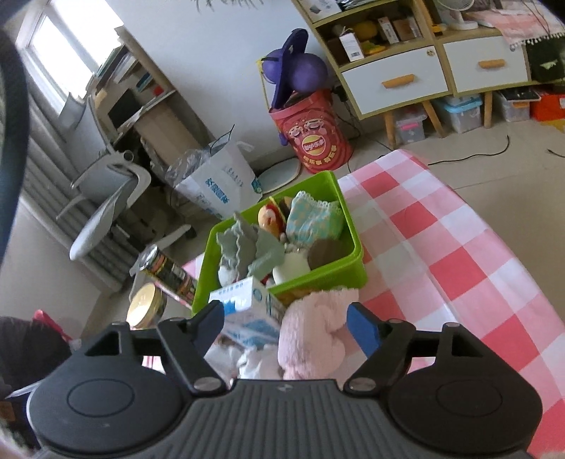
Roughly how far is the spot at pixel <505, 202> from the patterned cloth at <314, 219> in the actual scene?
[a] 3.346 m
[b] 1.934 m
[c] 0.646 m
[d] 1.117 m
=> c
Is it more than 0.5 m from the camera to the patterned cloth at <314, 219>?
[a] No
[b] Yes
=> a
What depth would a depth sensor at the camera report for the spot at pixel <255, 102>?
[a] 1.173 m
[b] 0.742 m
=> a
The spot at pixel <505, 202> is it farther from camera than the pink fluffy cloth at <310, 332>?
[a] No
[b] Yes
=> b
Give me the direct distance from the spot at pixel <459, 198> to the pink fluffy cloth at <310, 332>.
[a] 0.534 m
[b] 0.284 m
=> b
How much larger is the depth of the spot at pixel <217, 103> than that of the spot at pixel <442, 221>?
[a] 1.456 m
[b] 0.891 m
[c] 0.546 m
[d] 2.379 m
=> b
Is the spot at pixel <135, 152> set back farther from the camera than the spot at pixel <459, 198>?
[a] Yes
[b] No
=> a
